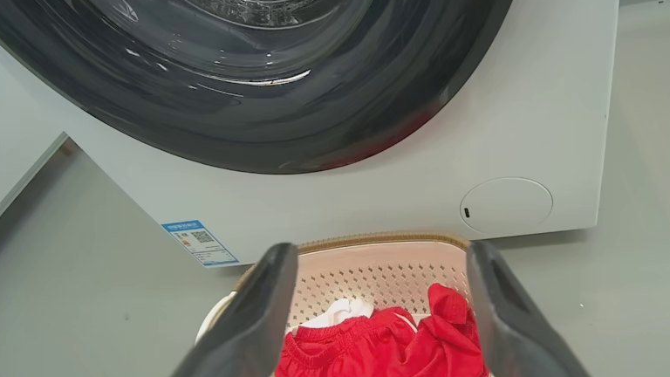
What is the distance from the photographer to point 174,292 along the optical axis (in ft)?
2.64

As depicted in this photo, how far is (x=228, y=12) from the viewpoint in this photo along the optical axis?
1.589 ft

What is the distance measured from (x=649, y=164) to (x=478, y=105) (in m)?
0.37

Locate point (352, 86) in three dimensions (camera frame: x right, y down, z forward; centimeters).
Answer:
(1.9, -9.7, 43.1)

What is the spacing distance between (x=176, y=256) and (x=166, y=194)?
287 mm

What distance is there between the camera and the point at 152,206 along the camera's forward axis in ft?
2.17

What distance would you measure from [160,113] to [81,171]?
856 millimetres

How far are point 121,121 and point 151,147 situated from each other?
3.9 centimetres

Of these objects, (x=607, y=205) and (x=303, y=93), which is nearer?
(x=303, y=93)

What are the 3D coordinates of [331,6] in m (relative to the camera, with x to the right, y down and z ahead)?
(-0.001, -0.168, 0.429)

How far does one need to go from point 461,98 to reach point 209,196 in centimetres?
36.3

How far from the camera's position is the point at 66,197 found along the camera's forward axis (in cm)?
119.0

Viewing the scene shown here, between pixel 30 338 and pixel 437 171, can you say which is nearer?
pixel 437 171

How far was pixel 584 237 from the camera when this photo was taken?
55.3cm

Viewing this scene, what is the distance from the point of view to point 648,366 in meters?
0.40

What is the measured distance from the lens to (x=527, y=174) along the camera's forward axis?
0.48 metres

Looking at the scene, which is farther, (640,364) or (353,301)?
(353,301)

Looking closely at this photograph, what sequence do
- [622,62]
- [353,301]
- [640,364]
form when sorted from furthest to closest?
1. [622,62]
2. [353,301]
3. [640,364]

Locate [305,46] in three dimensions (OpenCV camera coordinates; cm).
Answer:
(-2.6, -13.7, 44.7)

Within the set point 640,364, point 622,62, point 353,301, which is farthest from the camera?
point 622,62

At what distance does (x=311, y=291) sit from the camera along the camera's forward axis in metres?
0.55

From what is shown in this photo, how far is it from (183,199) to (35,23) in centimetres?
25.4

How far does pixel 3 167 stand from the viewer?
1150mm
